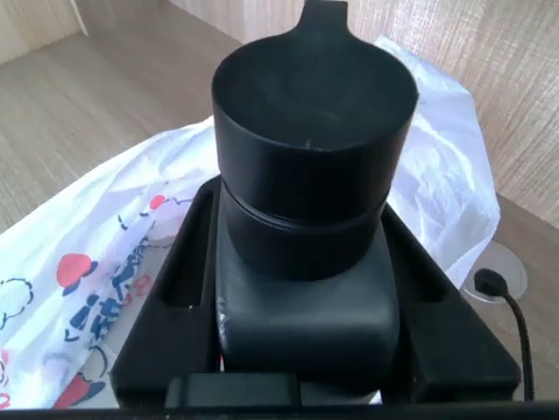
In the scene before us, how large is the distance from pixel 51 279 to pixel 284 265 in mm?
234

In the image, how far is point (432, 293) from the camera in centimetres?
9.2

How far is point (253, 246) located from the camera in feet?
0.257

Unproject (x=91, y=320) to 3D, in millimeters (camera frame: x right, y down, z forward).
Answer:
(-138, 81, 270)

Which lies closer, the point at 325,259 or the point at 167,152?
the point at 325,259

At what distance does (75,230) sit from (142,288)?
7.5cm

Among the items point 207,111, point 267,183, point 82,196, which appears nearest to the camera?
point 267,183

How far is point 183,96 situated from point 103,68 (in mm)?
134

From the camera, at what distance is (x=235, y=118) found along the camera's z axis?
62mm

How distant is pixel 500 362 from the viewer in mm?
73

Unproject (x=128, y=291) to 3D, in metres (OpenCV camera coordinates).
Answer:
(-0.117, 0.063, 0.287)

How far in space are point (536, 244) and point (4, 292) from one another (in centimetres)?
40.3

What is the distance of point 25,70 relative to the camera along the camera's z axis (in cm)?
48.2

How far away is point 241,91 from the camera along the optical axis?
0.215ft

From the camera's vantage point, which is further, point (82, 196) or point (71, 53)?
point (71, 53)

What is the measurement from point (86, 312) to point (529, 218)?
0.374 metres

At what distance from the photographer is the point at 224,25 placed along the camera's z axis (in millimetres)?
495

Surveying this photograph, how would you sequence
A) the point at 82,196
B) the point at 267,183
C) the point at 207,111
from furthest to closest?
the point at 207,111 > the point at 82,196 > the point at 267,183

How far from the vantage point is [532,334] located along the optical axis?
0.291m

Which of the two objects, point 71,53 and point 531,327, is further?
point 71,53

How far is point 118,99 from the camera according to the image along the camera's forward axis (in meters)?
0.440

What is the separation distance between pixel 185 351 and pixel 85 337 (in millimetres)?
239

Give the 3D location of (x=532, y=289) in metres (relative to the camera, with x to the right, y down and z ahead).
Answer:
(0.197, 0.063, 0.313)
